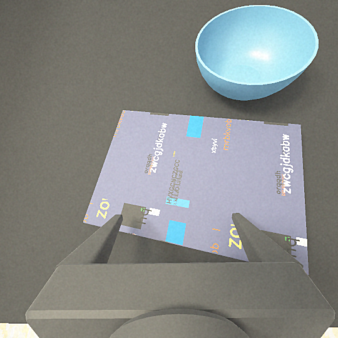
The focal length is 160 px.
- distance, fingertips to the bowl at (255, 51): 27.7 centimetres
